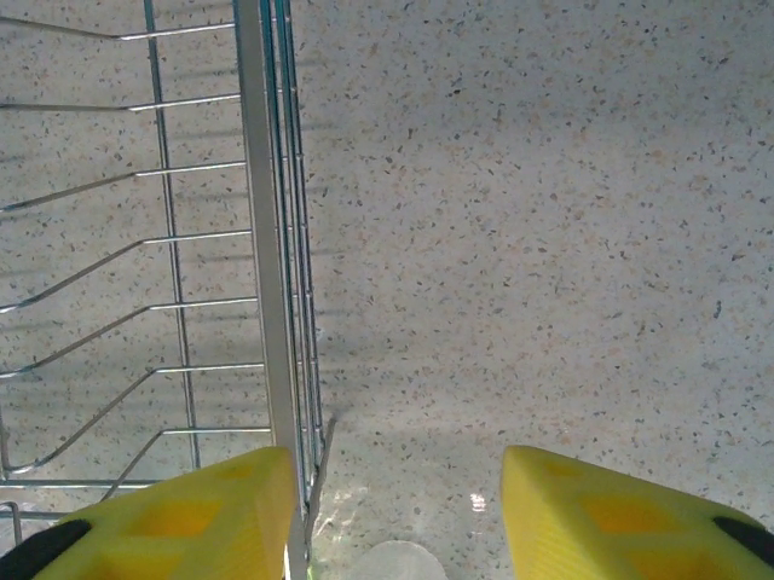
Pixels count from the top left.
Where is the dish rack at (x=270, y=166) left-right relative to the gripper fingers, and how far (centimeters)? Left: 3.3 cm
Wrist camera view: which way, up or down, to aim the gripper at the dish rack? Up
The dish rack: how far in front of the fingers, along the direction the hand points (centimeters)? 5.9 cm
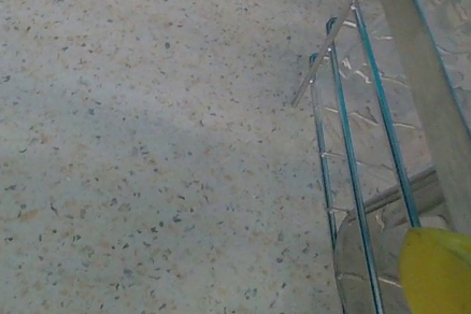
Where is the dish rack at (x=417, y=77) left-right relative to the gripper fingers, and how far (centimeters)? Right: 7.9 cm
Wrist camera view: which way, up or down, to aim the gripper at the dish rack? Up
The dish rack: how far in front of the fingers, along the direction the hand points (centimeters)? 6.7 cm
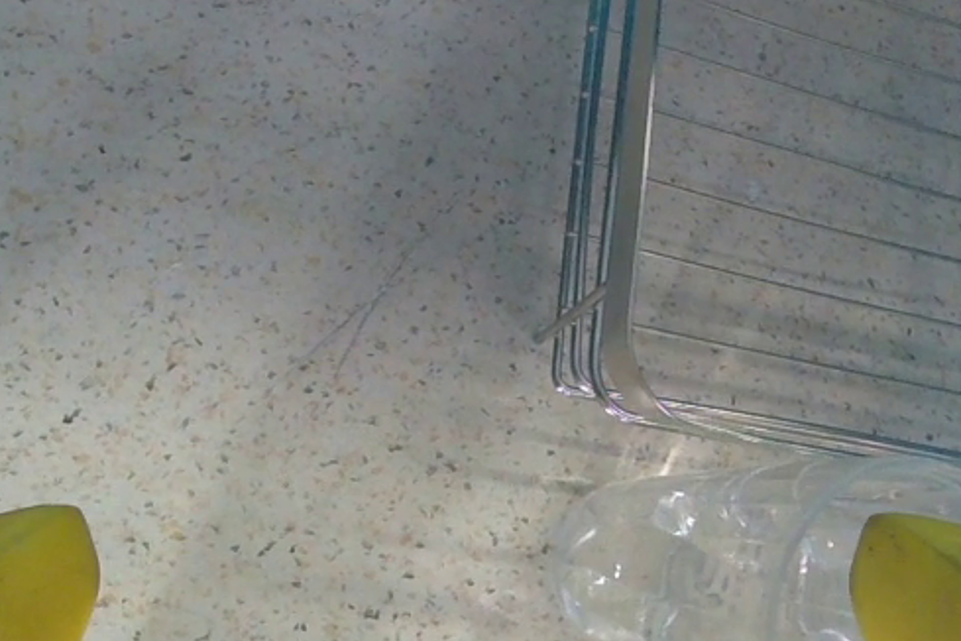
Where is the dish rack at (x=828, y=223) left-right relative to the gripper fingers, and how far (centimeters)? Right: 16.6 cm
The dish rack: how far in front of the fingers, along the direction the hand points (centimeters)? 26.2 cm
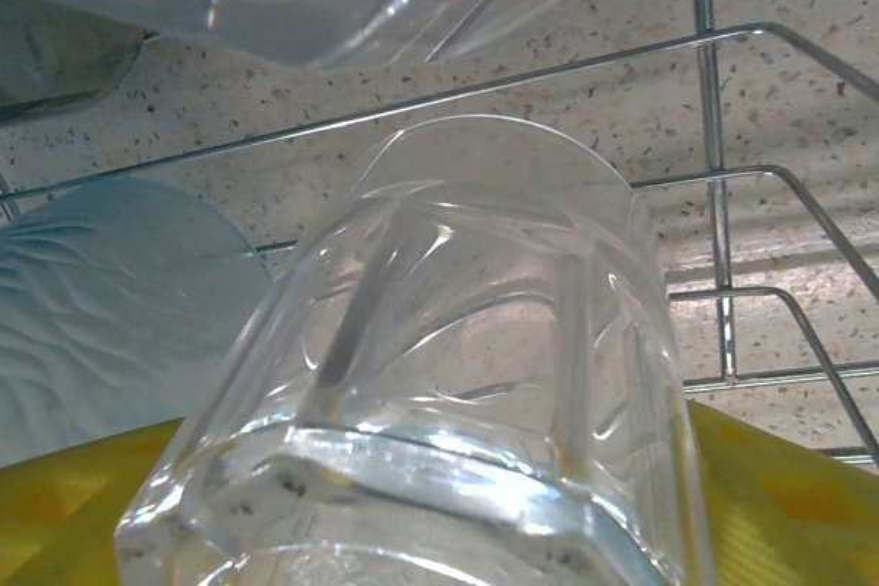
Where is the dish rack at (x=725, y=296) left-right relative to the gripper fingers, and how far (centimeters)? Right: 8.9 cm
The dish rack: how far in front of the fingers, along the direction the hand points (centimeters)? 7.4 cm
